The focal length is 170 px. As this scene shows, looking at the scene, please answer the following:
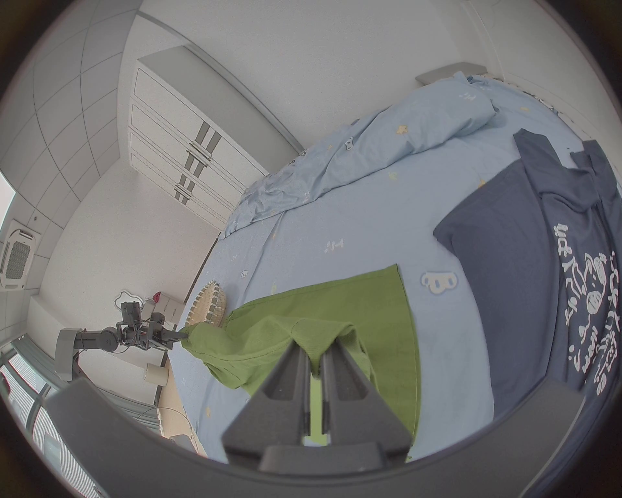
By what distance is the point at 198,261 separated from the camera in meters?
2.628

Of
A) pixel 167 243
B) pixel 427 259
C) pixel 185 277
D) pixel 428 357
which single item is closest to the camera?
pixel 428 357

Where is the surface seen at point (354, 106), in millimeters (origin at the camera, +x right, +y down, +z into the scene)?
(342, -1107, 1031)

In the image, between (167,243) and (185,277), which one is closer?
(167,243)

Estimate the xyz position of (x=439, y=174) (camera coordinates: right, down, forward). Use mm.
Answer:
(270, -157, 282)

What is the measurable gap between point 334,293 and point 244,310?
0.973 ft

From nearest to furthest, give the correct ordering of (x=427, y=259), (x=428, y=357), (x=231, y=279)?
(x=428, y=357)
(x=427, y=259)
(x=231, y=279)

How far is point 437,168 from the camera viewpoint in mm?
292

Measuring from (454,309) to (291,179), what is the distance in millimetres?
667

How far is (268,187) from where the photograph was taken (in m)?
0.826

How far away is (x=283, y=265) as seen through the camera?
1.555ft

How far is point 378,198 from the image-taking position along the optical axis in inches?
14.50

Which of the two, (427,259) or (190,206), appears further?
(190,206)

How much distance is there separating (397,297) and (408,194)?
0.729ft

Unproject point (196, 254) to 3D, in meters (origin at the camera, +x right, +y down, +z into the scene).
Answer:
(-1.972, 0.077, 2.580)

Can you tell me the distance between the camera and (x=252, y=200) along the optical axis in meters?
0.886

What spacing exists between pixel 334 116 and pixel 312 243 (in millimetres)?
1304

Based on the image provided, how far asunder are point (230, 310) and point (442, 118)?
0.844 meters

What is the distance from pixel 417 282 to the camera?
22.2cm

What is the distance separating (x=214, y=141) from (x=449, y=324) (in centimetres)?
155.9

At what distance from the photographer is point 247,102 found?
3.684ft

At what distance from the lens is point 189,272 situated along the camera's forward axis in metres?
2.619

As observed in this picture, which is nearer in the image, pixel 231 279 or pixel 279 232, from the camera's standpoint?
pixel 279 232
